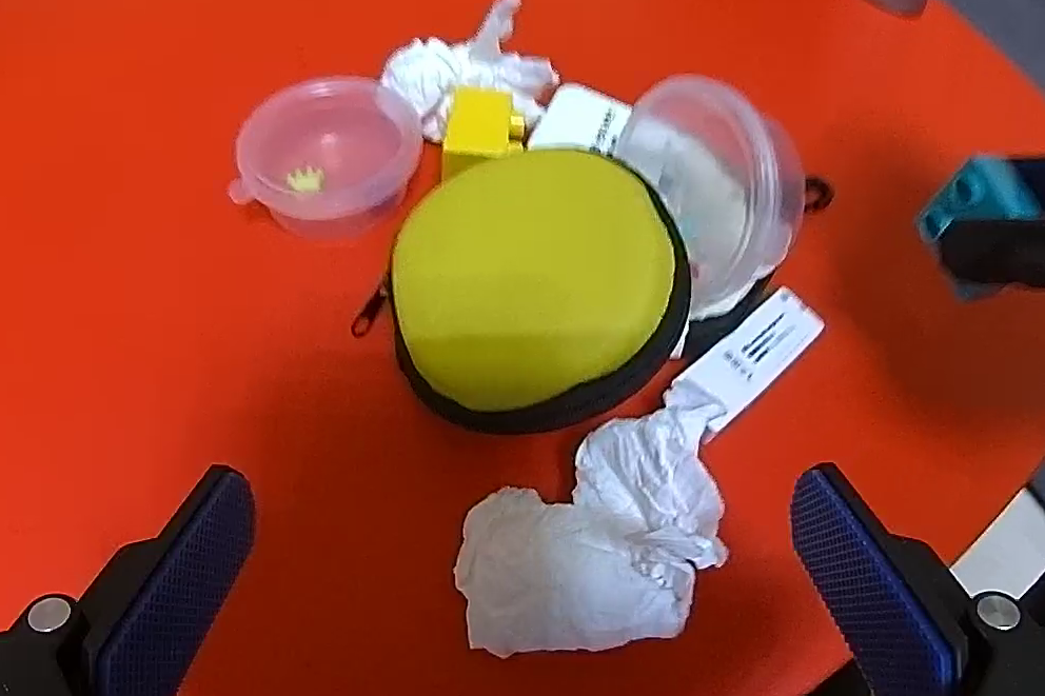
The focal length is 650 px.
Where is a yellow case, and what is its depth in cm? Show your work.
Pixel: (533, 283)
Edge pixels: (394, 332), (683, 245)
Size in pixels = sqrt((683 - 394)**2 + (332 - 245)**2) = 302 px
Actual size ~ 7.3 cm
Distance = focal length * actual size / size in pixels = 650 * 7.3 / 302 = 15.7 cm
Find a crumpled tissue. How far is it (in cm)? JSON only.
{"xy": [591, 531], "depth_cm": 12.9}
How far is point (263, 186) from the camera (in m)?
0.18
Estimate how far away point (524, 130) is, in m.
0.20
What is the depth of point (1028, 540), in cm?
60.4
